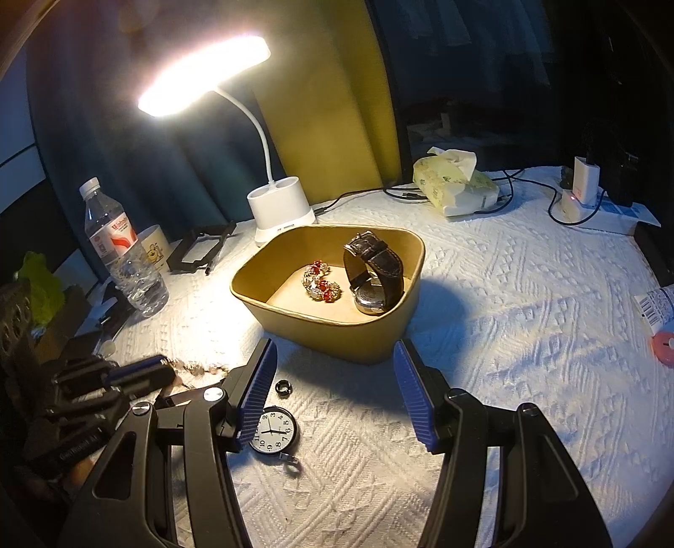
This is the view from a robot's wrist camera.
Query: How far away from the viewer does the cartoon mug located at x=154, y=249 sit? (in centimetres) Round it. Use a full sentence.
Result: The distance between the lens and the cartoon mug located at x=154, y=249 is 40 cm.
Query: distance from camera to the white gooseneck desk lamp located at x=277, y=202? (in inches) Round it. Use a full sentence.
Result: The distance between the lens and the white gooseneck desk lamp located at x=277, y=202 is 15 in.
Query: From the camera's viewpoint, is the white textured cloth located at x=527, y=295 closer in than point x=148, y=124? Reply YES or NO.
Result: YES.
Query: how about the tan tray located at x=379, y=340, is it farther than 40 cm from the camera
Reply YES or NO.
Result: NO.
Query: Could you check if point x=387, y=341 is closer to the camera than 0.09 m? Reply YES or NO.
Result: NO.
